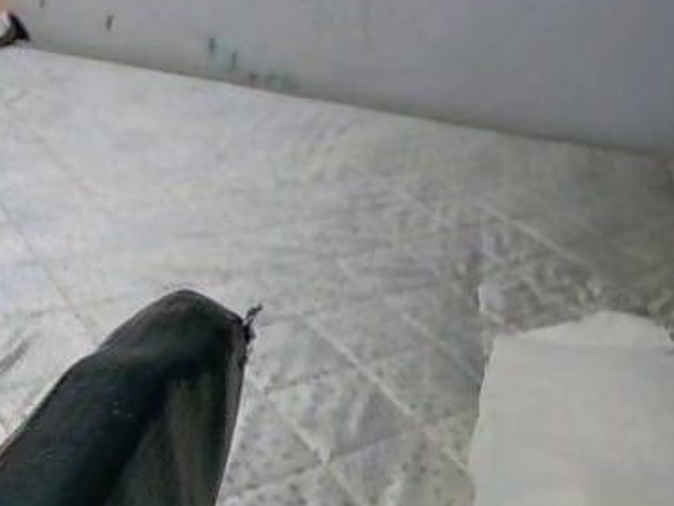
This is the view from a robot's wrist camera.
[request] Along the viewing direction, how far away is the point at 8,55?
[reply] The depth is 141.3 cm.
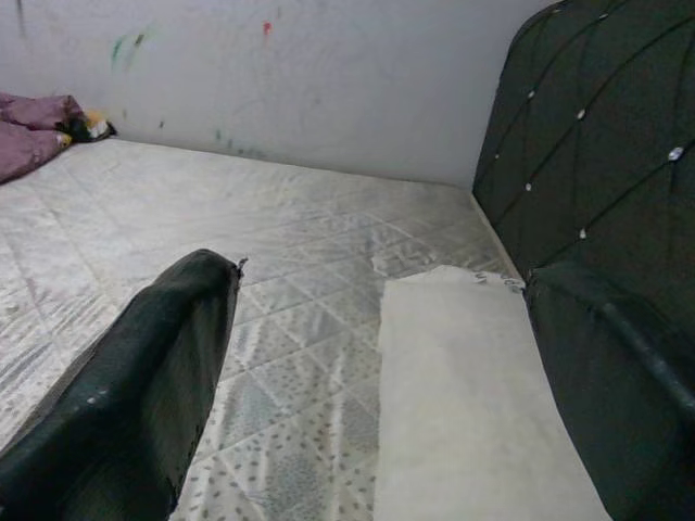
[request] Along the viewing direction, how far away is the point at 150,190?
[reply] The depth is 111.8 cm.
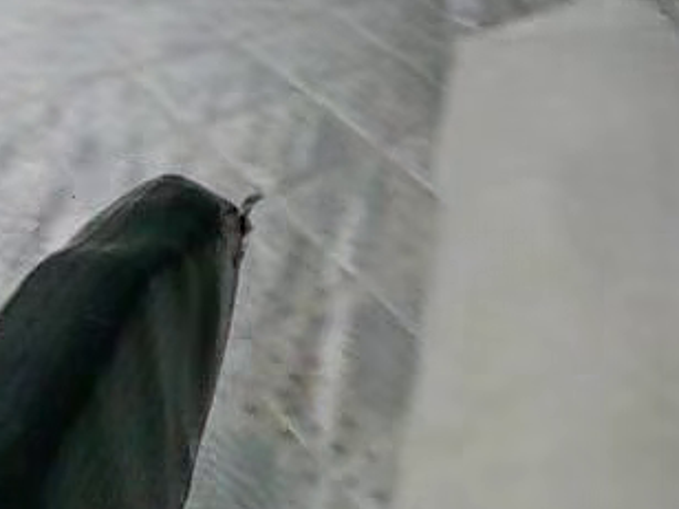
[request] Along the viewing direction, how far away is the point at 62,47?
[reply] The depth is 76.7 cm.
